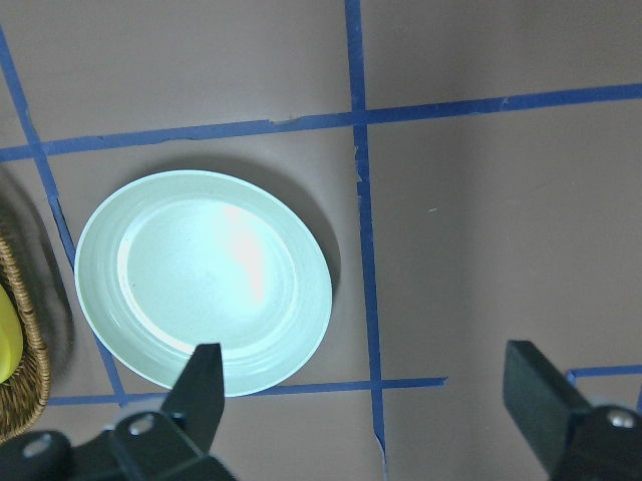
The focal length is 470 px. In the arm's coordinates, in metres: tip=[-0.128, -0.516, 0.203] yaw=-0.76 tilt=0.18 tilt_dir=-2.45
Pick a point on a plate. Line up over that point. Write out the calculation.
Plate: at (193, 258)
Where the gripper would land: (355, 188)
Gap right in the picture ≈ -0.127 m
Gap up in the picture ≈ -0.055 m
Picture right, in the arm's axes = (cos(yaw), sin(yaw)) = (cos(-0.76), sin(-0.76)) = (0.725, -0.689)
Picture up, in the arm's axes = (-sin(yaw), cos(yaw)) = (0.689, 0.725)
Move = gap right × picture right + gap up × picture up = -0.127 × (0.725, -0.689) + (-0.055) × (0.689, 0.725) = (-0.130, 0.048) m
Target = tip + move = (-0.128, -0.516) + (-0.130, 0.048) = (-0.258, -0.468) m
Length of the move = √((-0.130)² + 0.048²) = 0.139 m
Lined up already (within 0.02 m)? 0.139 ≥ 0.02, so no
